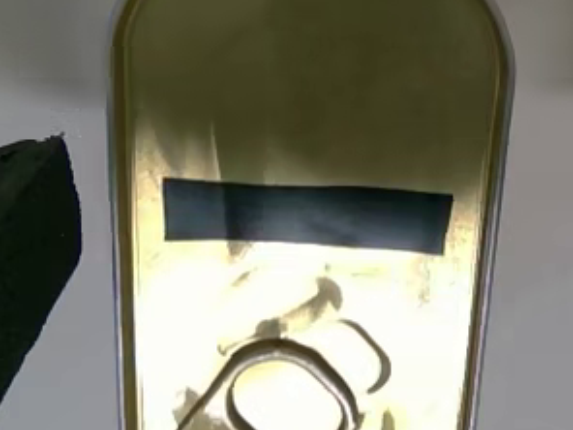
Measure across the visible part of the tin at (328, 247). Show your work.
Real size ≈ 5.8 cm
Endpoints: (113, 233), (492, 258)
Size in the image = √((492 - 113)² + (258 - 233)²) = 380 px
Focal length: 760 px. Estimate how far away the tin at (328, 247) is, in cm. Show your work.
Distance = focal length · real size / size in the image = 760 · 5.8 / 380 = 11.6 cm
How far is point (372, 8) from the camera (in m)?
0.106
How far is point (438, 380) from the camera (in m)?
0.122
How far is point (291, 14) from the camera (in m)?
0.106
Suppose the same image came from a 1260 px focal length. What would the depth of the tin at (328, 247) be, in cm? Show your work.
Distance = focal length · real size / size in the image = 1260 · 5.8 / 380 = 19.2 cm
